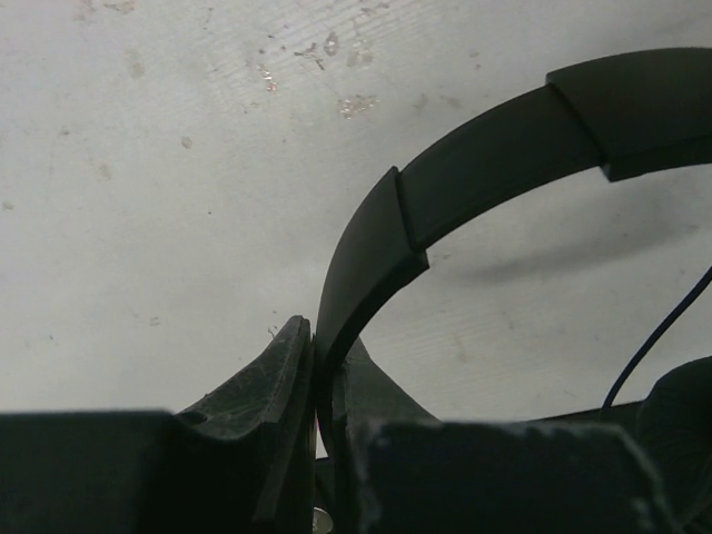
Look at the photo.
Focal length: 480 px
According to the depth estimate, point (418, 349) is thirty-one centimetres from the camera.
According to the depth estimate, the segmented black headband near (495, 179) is seven centimetres from the camera.
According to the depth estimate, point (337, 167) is twenty-seven centimetres from the camera.
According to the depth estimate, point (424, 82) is twenty-five centimetres from the camera.
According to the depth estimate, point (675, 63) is eight centimetres from the camera.
